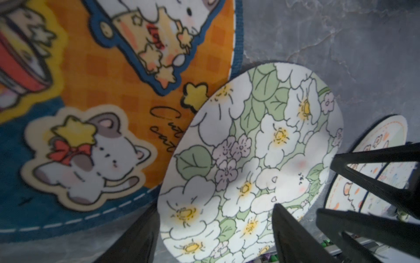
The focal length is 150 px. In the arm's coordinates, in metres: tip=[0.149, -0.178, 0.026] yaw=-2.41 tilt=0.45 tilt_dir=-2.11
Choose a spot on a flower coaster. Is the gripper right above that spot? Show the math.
Flower coaster: at (249, 146)
Spot straight below the gripper: (204, 200)
Offset right in the image ≈ 0.034 m
Offset up in the image ≈ 0.034 m
Image right, in the arm's axes = (cos(yaw), sin(yaw)) = (cos(-2.41), sin(-2.41)) = (-0.744, -0.668)
Image up, in the arm's axes = (-sin(yaw), cos(yaw)) = (0.668, -0.744)
Move = offset right × image right + offset up × image up = 0.034 × (-0.744, -0.668) + 0.034 × (0.668, -0.744) = (-0.003, -0.048) m
Goal = tip + move = (0.149, -0.178) + (-0.003, -0.048) = (0.146, -0.226) m
Distance to move = √((-0.003)² + (-0.048)²) = 0.048 m
Lined up (within 0.02 m)? 0.048 ≥ 0.02, so no
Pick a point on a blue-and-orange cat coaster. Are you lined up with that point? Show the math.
Blue-and-orange cat coaster: at (91, 91)
Spot straight below the gripper: (204, 200)
Offset right in the image ≈ -0.050 m
Offset up in the image ≈ 0.073 m
Image right, in the arm's axes = (cos(yaw), sin(yaw)) = (cos(-2.41), sin(-2.41)) = (-0.744, -0.668)
Image up, in the arm's axes = (-sin(yaw), cos(yaw)) = (0.668, -0.744)
Move = offset right × image right + offset up × image up = -0.050 × (-0.744, -0.668) + 0.073 × (0.668, -0.744) = (0.086, -0.021) m
Goal = tip + move = (0.149, -0.178) + (0.086, -0.021) = (0.235, -0.199) m
Distance to move = √(0.086² + (-0.021)²) = 0.089 m
Lined up (within 0.02 m)? 0.089 ≥ 0.02, so no
